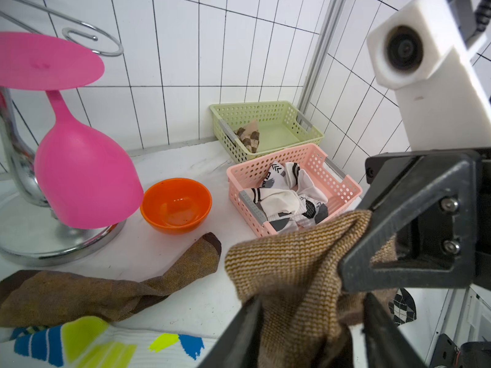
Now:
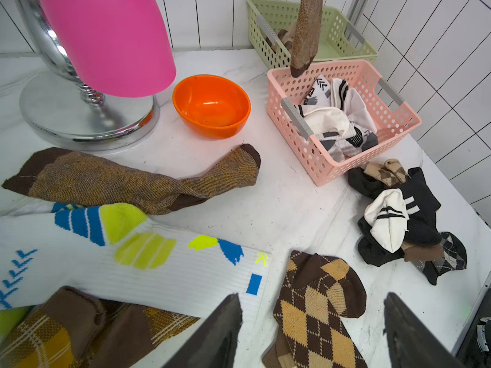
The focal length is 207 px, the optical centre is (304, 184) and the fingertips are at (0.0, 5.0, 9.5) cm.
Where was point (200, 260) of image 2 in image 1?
[160, 362]
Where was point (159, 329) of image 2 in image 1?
out of view
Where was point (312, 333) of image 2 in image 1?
out of view
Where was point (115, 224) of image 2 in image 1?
[76, 340]
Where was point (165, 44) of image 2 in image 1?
[132, 179]
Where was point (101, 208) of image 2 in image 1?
[63, 327]
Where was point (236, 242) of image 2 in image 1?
[197, 334]
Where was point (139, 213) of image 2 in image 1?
[100, 324]
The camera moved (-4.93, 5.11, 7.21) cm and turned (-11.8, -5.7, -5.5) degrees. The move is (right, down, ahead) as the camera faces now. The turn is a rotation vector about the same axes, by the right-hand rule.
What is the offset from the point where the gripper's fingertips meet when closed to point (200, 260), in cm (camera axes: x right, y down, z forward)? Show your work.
In image 1: (160, 362)
Lens distortion: small, but non-square pixels can throw off triangulation
Depth ≈ 25.0 cm
Right of the camera ≈ -12.6 cm
Down from the camera ≈ 8.6 cm
From the fingertips = (right, down, depth) - fingertips = (-12.6, 8.6, 25.0) - (0.0, 5.0, 9.5) = (-12.6, 3.6, 15.5) cm
Would closing now pinch that exact spot? no
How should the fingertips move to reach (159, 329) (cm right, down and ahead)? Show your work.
In image 1: out of view, so can't triangulate
Depth ≈ 20.3 cm
Right of the camera ≈ -14.4 cm
Down from the camera ≈ 13.3 cm
From the fingertips = (right, down, depth) - fingertips = (-14.4, 13.3, 20.3) - (0.0, 5.0, 9.5) = (-14.4, 8.3, 10.8) cm
Would closing now pinch that exact spot? no
